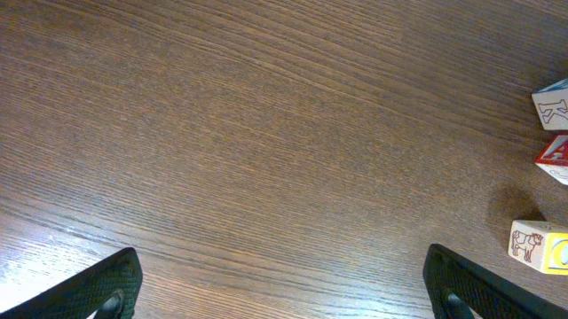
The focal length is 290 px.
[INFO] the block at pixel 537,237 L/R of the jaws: right
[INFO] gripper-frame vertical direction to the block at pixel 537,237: down
